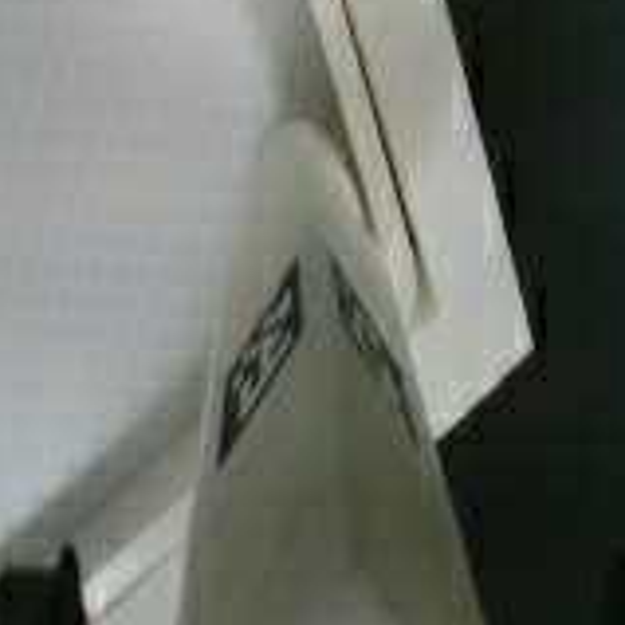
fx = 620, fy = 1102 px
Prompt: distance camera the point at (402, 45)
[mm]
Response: About 152mm

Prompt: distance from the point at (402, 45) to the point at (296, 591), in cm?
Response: About 10.6cm

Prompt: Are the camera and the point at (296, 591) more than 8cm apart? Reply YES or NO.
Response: NO

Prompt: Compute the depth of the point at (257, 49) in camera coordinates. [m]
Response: About 0.175m

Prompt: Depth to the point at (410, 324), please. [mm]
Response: About 168mm

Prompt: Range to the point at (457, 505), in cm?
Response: About 21.3cm

